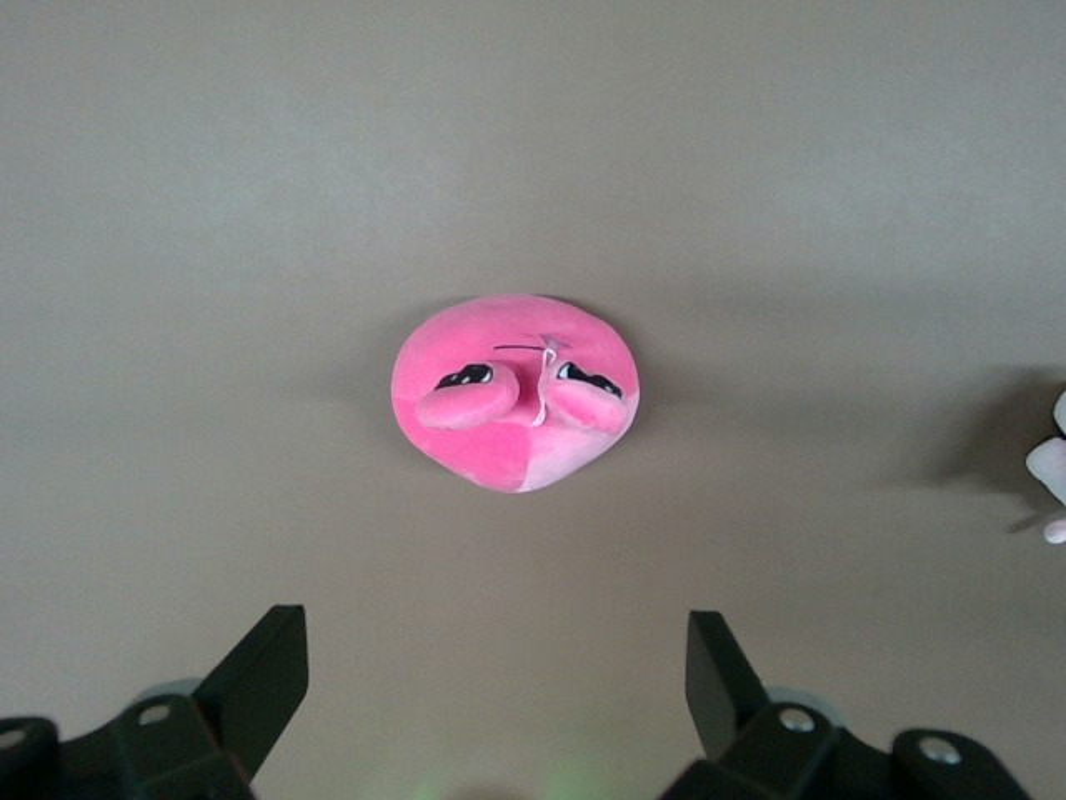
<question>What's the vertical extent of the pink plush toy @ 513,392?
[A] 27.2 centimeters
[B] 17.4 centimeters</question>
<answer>B</answer>
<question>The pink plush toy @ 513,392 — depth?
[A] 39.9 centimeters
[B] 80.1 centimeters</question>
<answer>A</answer>
